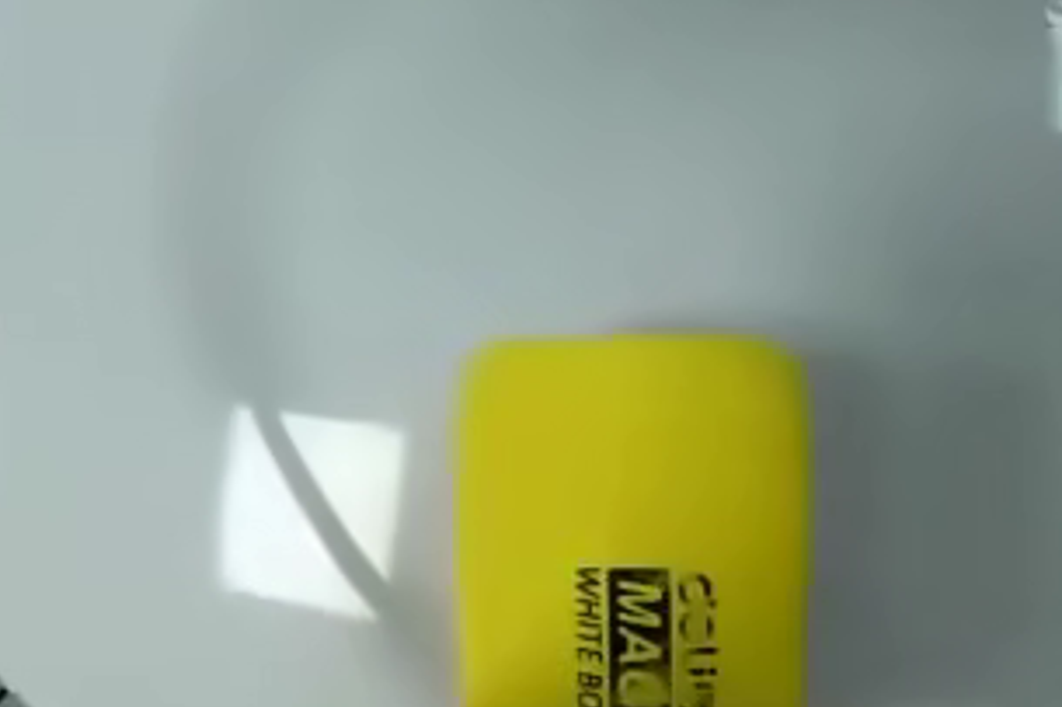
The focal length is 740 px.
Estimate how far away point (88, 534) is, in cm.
14.3
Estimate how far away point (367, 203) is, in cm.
14.2
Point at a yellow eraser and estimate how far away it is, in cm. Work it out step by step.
Pixel: (631, 468)
Edge pixels: (461, 677), (799, 677)
Apparent size = 799 - 461 = 338 px
True size ~ 4.4 cm
Distance from the camera = focal length * true size / apparent size = 740 * 4.4 / 338 = 9.6 cm
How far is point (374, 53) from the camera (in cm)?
14.2
